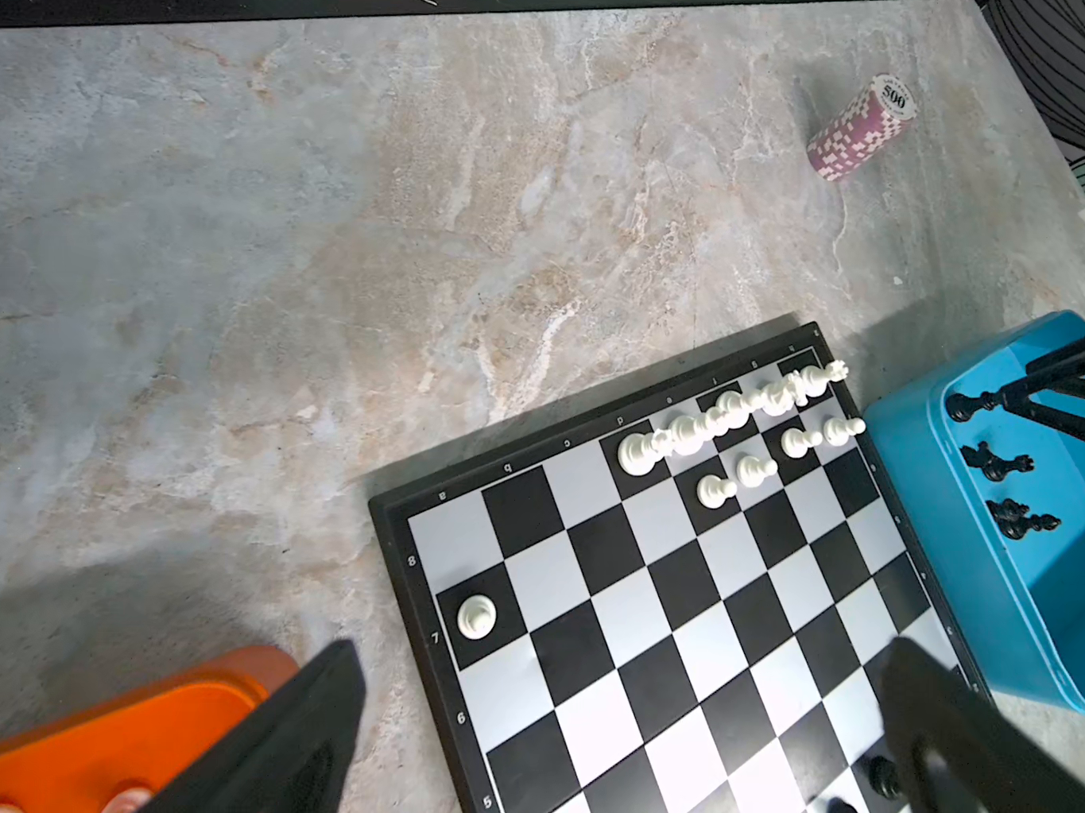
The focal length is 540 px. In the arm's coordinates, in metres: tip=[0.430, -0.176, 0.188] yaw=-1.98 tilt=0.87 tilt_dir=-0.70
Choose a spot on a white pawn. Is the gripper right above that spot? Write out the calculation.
White pawn: pixel (835, 428)
Going straight down, the gripper lands at: (499, 606)
Offset right in the image ≈ 0.193 m
Offset up in the image ≈ 0.087 m
Image right, in the arm's axes = (cos(yaw), sin(yaw)) = (cos(-1.98), sin(-1.98)) = (-0.398, -0.917)
Image up, in the arm's axes = (-sin(yaw), cos(yaw)) = (0.917, -0.398)
Move = offset right × image right + offset up × image up = 0.193 × (-0.398, -0.917) + 0.087 × (0.917, -0.398) = (0.003, -0.212) m
Target = tip + move = (0.430, -0.176) + (0.003, -0.212) = (0.433, -0.388) m
Distance to move = √(0.003² + (-0.212)²) = 0.212 m
Lined up (within 0.02 m)? 0.212 ≥ 0.02, so no
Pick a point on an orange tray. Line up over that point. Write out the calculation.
Orange tray: pixel (56, 769)
Going straight down, the gripper lands at: (499, 606)
Offset right in the image ≈ -0.151 m
Offset up in the image ≈ -0.046 m
Image right, in the arm's axes = (cos(yaw), sin(yaw)) = (cos(-1.98), sin(-1.98)) = (-0.398, -0.917)
Image up, in the arm's axes = (-sin(yaw), cos(yaw)) = (0.917, -0.398)
Move = offset right × image right + offset up × image up = -0.151 × (-0.398, -0.917) + (-0.046) × (0.917, -0.398) = (0.018, 0.157) m
Target = tip + move = (0.430, -0.176) + (0.018, 0.157) = (0.448, -0.019) m
Distance to move = √(0.018² + 0.157²) = 0.158 m
Lined up before moving (within 0.02 m)? 0.158 ≥ 0.02, so no
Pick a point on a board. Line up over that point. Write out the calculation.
Board: pixel (671, 676)
Going straight down, the gripper lands at: (499, 606)
Offset right in the image ≈ 0.083 m
Offset up in the image ≈ -0.031 m
Image right, in the arm's axes = (cos(yaw), sin(yaw)) = (cos(-1.98), sin(-1.98)) = (-0.398, -0.917)
Image up, in the arm's axes = (-sin(yaw), cos(yaw)) = (0.917, -0.398)
Move = offset right × image right + offset up × image up = 0.083 × (-0.398, -0.917) + (-0.031) × (0.917, -0.398) = (-0.061, -0.064) m
Target = tip + move = (0.430, -0.176) + (-0.061, -0.064) = (0.369, -0.240) m
Distance to move = √((-0.061)² + (-0.064)²) = 0.088 m
Lined up before moving (within 0.02 m)? 0.088 ≥ 0.02, so no
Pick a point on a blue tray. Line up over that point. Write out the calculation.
Blue tray: pixel (1069, 604)
Going straight down, the gripper lands at: (499, 606)
Offset right in the image ≈ 0.398 m
Offset up in the image ≈ -0.010 m
Image right, in the arm's axes = (cos(yaw), sin(yaw)) = (cos(-1.98), sin(-1.98)) = (-0.398, -0.917)
Image up, in the arm's axes = (-sin(yaw), cos(yaw)) = (0.917, -0.398)
Move = offset right × image right + offset up × image up = 0.398 × (-0.398, -0.917) + (-0.010) × (0.917, -0.398) = (-0.168, -0.361) m
Target = tip + move = (0.430, -0.176) + (-0.168, -0.361) = (0.262, -0.537) m
Distance to move = √((-0.168)² + (-0.361)²) = 0.398 m
Lined up before moving (within 0.02 m)? 0.398 ≥ 0.02, so no
